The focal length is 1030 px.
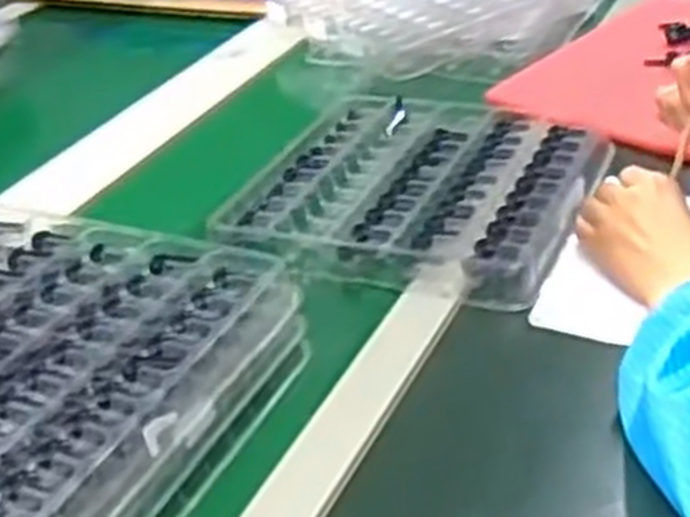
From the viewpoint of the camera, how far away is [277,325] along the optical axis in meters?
0.64

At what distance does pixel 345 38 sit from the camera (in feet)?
3.32

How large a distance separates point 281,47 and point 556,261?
1.558 feet

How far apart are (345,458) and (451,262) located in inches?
7.30

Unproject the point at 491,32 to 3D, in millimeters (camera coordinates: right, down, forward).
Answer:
(150, -229, 1035)

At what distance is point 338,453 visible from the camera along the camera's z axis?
57.9 cm

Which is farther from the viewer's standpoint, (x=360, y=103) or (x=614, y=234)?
(x=360, y=103)

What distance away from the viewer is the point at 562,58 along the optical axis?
3.287 ft

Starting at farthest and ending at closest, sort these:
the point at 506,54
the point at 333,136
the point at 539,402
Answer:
the point at 506,54, the point at 333,136, the point at 539,402

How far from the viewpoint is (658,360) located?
0.53m

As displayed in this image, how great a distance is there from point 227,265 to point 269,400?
3.56 inches

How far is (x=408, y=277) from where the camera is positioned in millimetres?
717

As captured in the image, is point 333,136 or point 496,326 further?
point 333,136

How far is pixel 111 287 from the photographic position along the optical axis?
64.8 cm

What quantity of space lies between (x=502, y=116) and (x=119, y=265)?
369 millimetres

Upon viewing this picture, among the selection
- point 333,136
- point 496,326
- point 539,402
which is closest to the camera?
point 539,402

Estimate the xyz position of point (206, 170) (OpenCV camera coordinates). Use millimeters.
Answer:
(-150, -97, 1149)

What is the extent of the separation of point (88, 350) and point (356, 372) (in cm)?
16.2

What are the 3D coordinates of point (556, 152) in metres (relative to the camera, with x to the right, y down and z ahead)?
(0.171, -0.085, 0.812)

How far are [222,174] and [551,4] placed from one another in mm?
405

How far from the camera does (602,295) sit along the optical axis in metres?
0.67

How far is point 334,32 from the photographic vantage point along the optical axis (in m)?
1.02
